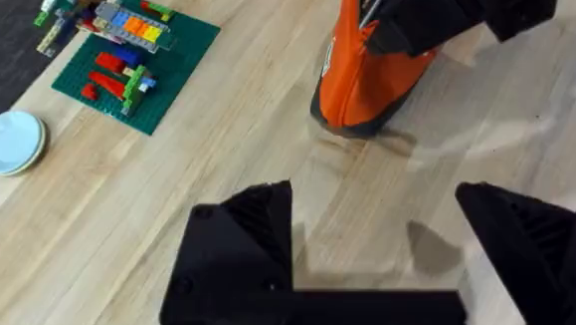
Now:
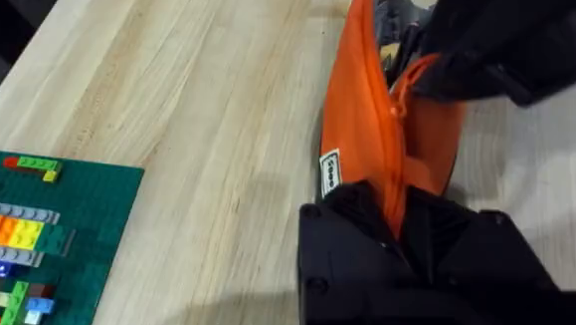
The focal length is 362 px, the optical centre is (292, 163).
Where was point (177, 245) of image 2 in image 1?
[228, 76]
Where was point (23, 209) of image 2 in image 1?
[153, 21]
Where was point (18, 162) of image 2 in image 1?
[148, 5]
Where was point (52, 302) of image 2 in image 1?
[155, 82]
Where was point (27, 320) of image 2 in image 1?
[140, 87]
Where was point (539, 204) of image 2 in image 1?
[462, 110]
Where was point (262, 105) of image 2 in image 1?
[306, 5]
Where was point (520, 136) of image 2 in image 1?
[473, 66]
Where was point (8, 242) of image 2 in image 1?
[143, 35]
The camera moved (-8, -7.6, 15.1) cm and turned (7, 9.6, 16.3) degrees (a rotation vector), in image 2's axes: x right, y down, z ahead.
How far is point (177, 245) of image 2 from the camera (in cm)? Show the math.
Match in image 1: (228, 76)
Lens distortion: small
Corrected for the turn = (228, 76) rotated by (-7, -9.6, -16.3) degrees = (149, 149)
Disparity in y = 149 − 245 = -96 px
Pixels from centre = 149 − 163 = -14 px
Depth = (focal length × move down − pixels from centre × move ahead) ÷ disparity = (362 × (-7.6) − (-14) × 15.1) ÷ (-96) = (-2751.2 − (-211.4)) ÷ (-96) = -2539.8 ÷ (-96) = 26.5 cm
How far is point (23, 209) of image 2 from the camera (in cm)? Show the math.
Match in image 1: (153, 21)
Lens distortion: small
Corrected for the turn = (153, 21) rotated by (-7, -9.6, -16.3) degrees = (54, 114)
Disparity in y = 114 − 209 = -95 px
Pixels from centre = 114 − 163 = -49 px
Depth = (focal length × move down − pixels from centre × move ahead) ÷ disparity = (362 × (-7.6) − (-49) × 15.1) ÷ (-95) = (-2751.2 − (-739.9)) ÷ (-95) = -2011.3 ÷ (-95) = 21.2 cm
